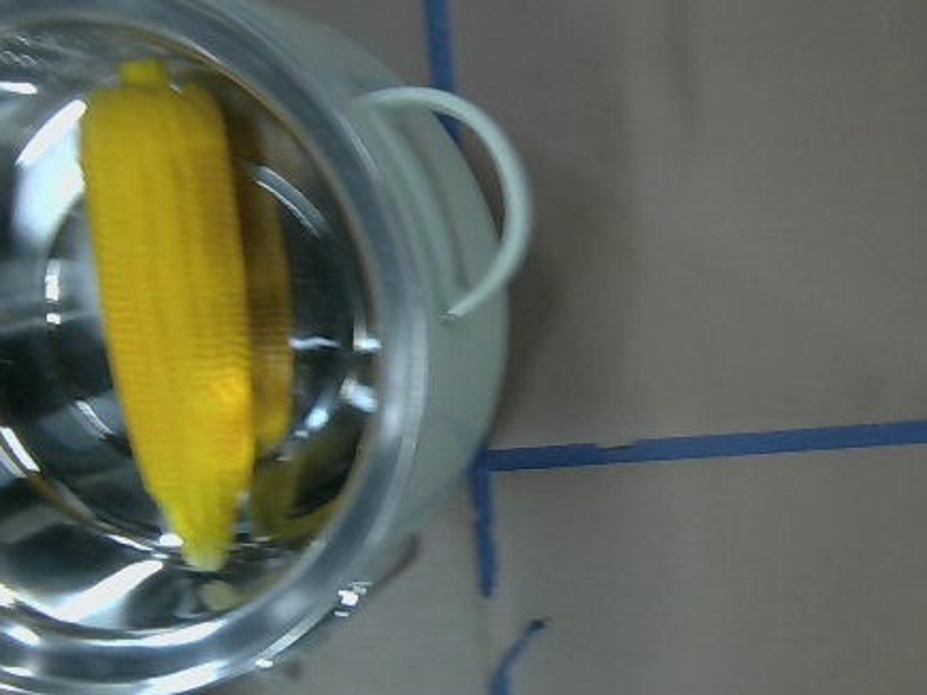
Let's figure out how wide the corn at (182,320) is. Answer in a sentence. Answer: I'd put it at 6.8 centimeters.
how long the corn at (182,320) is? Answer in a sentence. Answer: That's around 17.4 centimeters.
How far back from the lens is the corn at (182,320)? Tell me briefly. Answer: Looks like 34.8 centimeters.
